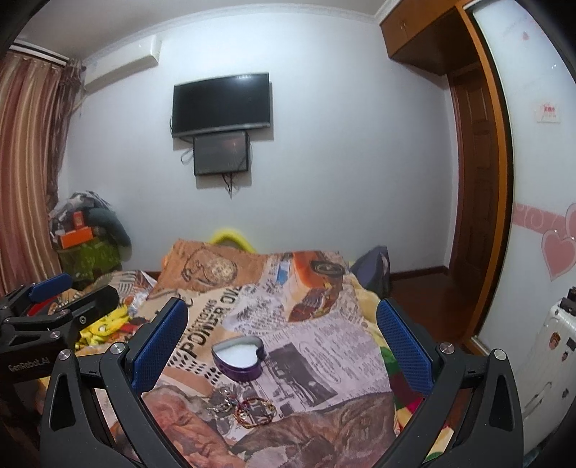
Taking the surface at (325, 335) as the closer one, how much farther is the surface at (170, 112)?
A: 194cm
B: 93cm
B
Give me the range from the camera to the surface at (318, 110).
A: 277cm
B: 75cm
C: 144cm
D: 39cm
C
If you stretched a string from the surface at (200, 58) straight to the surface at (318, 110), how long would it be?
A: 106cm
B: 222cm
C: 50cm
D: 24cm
A
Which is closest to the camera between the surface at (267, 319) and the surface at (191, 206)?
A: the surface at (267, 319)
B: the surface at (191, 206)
A
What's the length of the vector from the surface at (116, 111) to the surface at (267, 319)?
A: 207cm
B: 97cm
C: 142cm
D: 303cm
A
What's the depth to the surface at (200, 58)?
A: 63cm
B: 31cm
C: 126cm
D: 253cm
C
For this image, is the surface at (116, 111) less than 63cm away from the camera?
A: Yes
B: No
B
